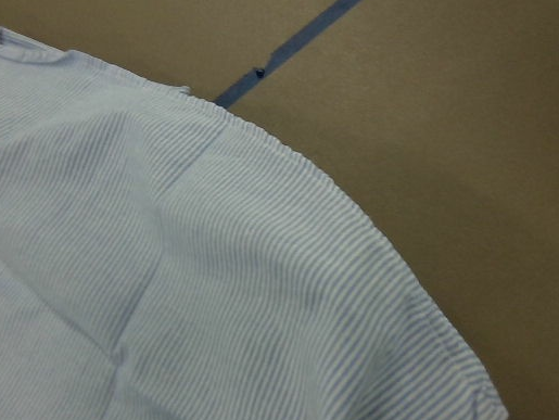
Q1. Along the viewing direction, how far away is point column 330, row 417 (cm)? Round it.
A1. 15

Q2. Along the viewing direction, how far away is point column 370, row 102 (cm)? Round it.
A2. 25

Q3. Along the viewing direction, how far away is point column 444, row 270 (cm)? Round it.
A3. 21

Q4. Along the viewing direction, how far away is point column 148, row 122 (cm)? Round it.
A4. 24

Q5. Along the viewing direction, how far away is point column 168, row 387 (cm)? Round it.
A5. 20

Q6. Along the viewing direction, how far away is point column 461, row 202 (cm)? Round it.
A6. 22

